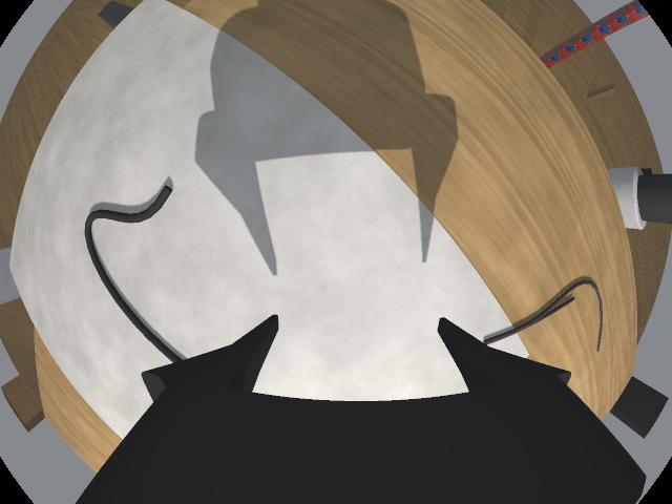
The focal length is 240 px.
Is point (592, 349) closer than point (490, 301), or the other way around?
point (490, 301)

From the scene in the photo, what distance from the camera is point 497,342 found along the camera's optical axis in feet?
0.52

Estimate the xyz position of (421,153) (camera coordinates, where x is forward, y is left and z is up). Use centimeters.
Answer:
(13.9, -5.4, 6.1)

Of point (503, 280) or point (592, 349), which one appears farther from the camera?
point (592, 349)

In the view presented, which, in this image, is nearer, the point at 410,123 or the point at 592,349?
the point at 410,123

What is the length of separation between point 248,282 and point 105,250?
0.13 m

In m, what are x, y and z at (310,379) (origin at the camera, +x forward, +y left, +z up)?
(0.153, 0.018, -0.088)

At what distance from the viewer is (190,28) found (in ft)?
0.37

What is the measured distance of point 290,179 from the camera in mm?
136

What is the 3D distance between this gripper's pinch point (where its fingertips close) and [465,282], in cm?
8.2

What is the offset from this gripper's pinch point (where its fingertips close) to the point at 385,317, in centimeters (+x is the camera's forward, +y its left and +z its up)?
(2.7, -1.9, -0.4)

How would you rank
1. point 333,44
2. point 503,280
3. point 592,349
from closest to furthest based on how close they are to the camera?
point 333,44
point 503,280
point 592,349

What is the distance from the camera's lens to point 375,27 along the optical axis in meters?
0.12

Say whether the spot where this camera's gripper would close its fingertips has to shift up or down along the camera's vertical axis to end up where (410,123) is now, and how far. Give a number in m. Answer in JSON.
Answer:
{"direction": "up", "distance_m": 0.120}

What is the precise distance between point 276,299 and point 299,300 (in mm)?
14

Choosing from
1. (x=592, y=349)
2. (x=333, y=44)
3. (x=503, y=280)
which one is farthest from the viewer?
(x=592, y=349)

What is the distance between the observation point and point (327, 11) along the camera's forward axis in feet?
0.39

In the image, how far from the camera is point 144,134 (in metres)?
0.12

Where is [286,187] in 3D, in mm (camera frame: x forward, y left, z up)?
(136, 29, 37)

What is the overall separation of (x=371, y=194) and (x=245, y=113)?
0.308ft

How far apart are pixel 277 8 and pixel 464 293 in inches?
10.03

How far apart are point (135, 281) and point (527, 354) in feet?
1.10

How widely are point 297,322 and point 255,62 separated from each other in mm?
175

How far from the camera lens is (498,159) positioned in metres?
0.14

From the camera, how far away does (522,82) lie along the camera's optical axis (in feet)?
0.44

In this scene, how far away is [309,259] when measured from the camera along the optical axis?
14.3 cm
